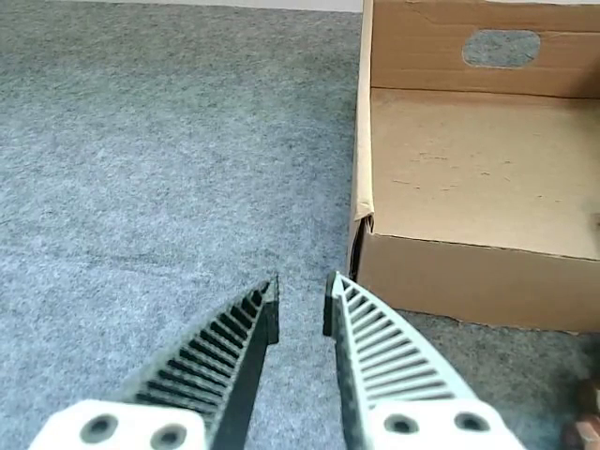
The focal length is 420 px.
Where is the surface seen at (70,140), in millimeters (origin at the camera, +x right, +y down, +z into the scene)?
(-155, -57, 286)

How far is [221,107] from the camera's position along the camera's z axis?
303 millimetres

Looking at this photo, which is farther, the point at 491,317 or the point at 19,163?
the point at 19,163

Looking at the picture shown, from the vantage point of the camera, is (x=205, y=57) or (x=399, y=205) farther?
(x=205, y=57)

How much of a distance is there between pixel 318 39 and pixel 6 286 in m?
0.287

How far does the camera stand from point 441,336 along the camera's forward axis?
0.191 m

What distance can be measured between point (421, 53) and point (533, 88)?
84 millimetres

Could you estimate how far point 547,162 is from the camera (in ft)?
0.842

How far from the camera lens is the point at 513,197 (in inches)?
9.47

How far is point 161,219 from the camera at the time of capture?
0.784 ft

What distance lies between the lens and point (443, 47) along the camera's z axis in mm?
283

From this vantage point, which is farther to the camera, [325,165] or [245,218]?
[325,165]

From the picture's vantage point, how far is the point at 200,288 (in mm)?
210

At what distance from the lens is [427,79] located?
301 millimetres

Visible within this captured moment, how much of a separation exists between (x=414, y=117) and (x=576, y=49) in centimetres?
11.0

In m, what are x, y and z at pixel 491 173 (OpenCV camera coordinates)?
(0.114, -0.030, 0.252)

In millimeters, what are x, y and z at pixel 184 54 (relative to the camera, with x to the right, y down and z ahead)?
(-95, -140, 349)

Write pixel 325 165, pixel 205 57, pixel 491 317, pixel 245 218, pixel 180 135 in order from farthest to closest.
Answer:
pixel 205 57 → pixel 180 135 → pixel 325 165 → pixel 245 218 → pixel 491 317

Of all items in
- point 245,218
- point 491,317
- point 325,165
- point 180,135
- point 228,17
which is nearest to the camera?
point 491,317

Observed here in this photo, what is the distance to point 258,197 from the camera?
24.7cm

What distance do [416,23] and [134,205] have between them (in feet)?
0.697

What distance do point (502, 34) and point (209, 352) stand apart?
1.206ft

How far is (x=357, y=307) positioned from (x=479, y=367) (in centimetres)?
9.9
